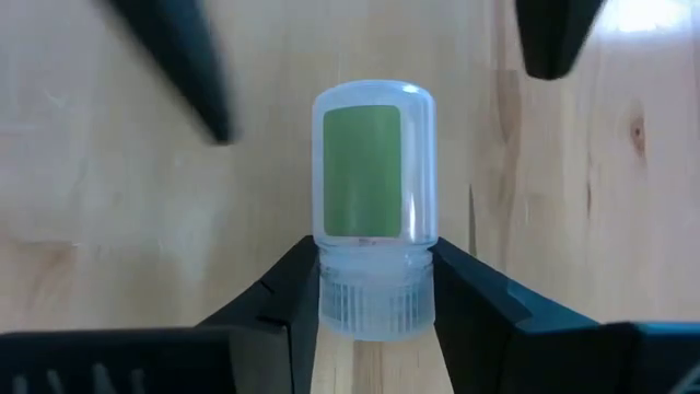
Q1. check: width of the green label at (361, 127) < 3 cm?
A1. yes

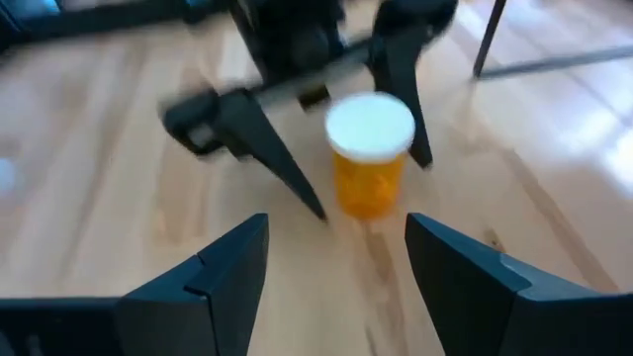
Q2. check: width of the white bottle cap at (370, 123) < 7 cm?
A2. yes

